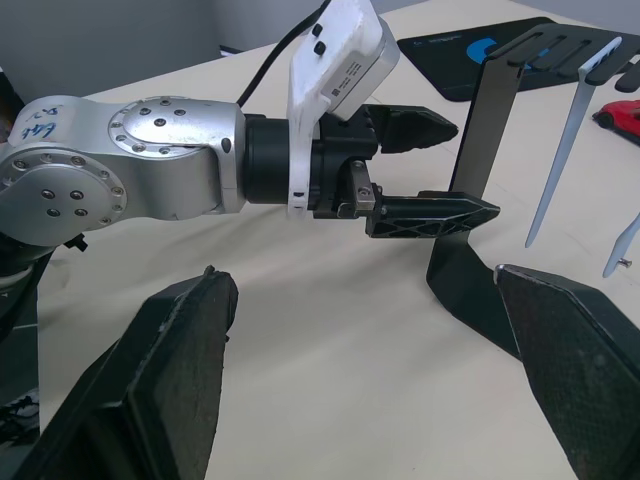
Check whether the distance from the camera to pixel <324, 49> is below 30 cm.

yes

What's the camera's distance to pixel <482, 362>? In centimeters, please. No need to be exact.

around 25 cm

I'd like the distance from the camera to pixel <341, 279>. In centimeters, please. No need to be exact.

around 30 cm

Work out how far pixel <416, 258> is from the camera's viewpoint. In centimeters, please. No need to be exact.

around 31 cm

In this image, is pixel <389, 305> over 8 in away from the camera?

yes

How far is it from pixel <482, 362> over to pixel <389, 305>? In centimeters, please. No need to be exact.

around 7 cm

